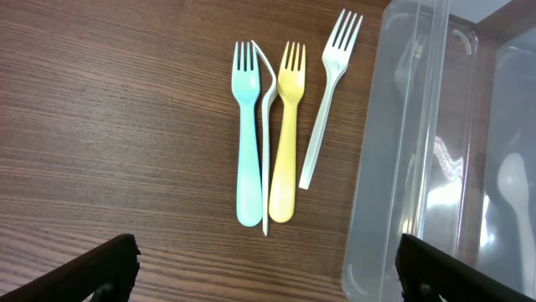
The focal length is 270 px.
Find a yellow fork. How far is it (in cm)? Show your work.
Location: (291, 78)
Edges: (281, 222), (293, 43)
Apparent span = √((293 - 281)² + (222 - 43)²) = 179 px
True span ≈ 16.5 cm
Distance = focal length · true span / apparent span = 270 · 16.5 / 179 = 24.9 cm
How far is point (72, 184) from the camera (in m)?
0.214
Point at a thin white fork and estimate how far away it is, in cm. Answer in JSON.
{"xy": [337, 50], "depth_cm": 26.0}
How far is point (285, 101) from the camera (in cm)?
24.5
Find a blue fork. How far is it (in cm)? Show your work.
Location: (246, 79)
Edges: (245, 55), (249, 225)
Apparent span = √((249 - 245)² + (225 - 55)²) = 170 px
True span ≈ 15.2 cm
Distance = focal length · true span / apparent span = 270 · 15.2 / 170 = 24.1 cm
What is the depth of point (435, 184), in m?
0.265
